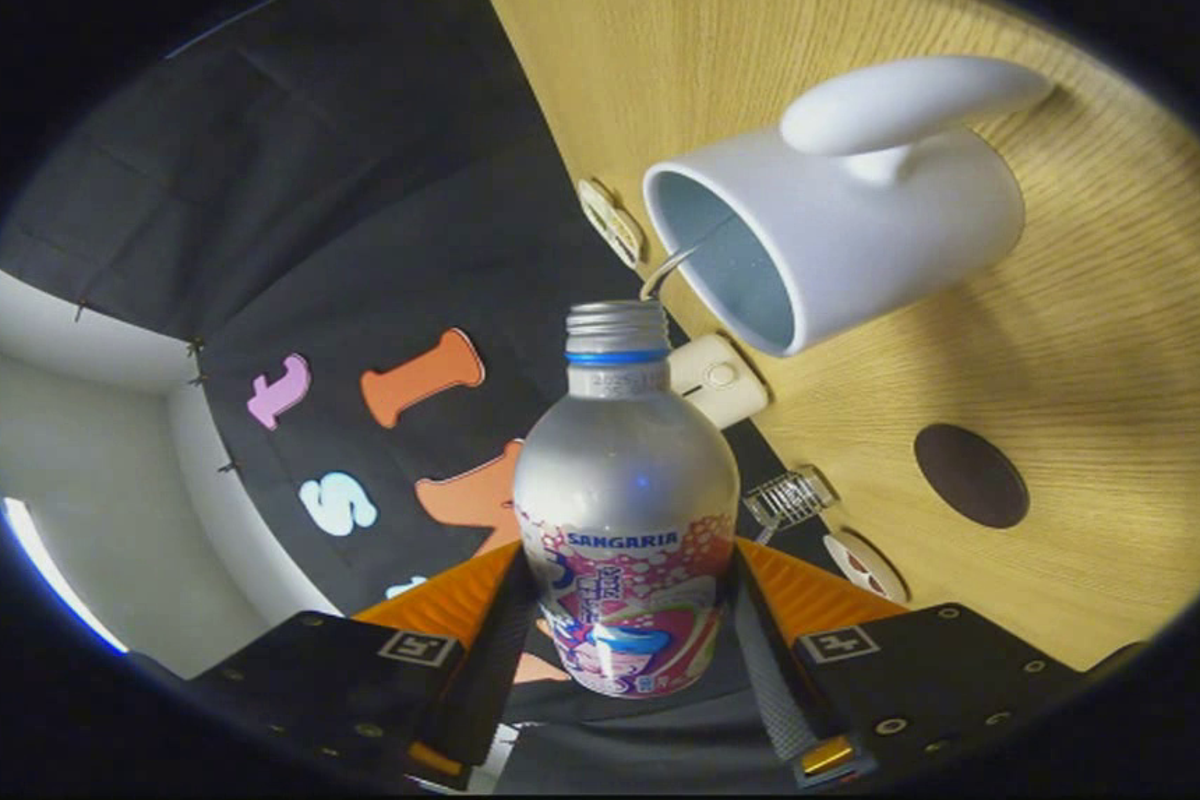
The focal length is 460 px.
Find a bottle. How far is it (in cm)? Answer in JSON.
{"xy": [625, 489], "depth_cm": 10.0}
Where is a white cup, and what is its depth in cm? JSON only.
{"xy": [849, 205], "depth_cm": 8.9}
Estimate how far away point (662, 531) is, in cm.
10.1
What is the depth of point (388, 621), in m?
0.084
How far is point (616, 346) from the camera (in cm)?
10.8
